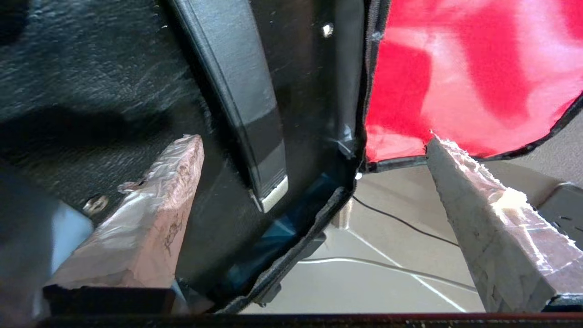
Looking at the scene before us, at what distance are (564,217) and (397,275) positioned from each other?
395 mm

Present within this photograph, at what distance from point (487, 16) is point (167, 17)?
0.21 m

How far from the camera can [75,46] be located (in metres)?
0.10

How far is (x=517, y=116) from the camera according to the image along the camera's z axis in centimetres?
25.1

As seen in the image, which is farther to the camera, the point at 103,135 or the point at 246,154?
the point at 246,154

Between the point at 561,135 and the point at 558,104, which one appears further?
the point at 561,135

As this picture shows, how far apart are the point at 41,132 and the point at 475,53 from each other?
0.873ft

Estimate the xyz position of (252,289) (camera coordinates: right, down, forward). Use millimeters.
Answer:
(-31, 96, 231)

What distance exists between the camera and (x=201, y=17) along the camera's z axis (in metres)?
0.12

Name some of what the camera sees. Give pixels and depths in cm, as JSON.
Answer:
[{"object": "case", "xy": [90, 100], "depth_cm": 11.5}]

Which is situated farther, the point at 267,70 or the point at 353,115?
the point at 353,115

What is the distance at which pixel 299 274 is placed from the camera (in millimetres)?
690

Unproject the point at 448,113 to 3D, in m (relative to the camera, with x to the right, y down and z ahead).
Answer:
(0.139, -0.049, 0.258)

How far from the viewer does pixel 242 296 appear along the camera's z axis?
0.744ft

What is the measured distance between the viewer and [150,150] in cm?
14.4

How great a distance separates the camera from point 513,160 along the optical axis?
33.2 centimetres

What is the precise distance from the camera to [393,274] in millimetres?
665

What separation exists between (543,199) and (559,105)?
14.1cm
